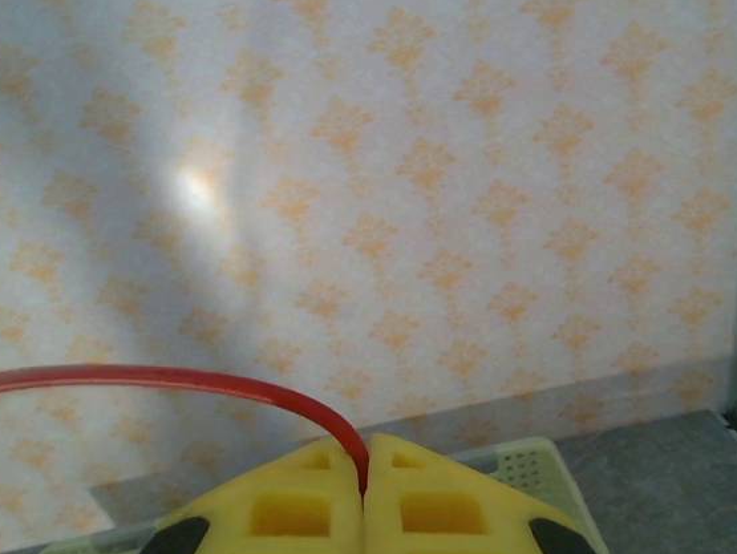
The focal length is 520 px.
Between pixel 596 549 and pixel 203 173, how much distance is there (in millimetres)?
518

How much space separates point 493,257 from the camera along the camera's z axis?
22.73 inches

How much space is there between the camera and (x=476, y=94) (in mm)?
496

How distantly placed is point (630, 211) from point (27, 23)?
0.616 metres

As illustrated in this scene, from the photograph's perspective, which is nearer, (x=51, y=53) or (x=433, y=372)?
(x=51, y=53)

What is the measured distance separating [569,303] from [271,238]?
351mm

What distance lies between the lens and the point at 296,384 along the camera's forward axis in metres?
0.645

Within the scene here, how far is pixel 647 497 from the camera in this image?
59.4 cm

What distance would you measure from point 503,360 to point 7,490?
0.686 metres

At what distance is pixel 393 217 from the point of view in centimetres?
55.1

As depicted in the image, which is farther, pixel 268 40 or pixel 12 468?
pixel 12 468

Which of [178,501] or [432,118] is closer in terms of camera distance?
[432,118]

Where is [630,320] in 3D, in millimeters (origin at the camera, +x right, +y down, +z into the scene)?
(316, 53, 625)

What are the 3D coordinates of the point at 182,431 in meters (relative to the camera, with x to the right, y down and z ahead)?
(-0.240, 0.198, 0.670)

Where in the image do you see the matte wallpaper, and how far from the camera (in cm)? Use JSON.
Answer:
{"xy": [469, 152], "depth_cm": 52.2}

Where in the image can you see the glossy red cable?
(136, 377)

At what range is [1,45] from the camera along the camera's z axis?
45.8 cm

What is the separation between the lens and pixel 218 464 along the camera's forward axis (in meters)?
0.698

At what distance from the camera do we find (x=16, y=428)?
0.656m
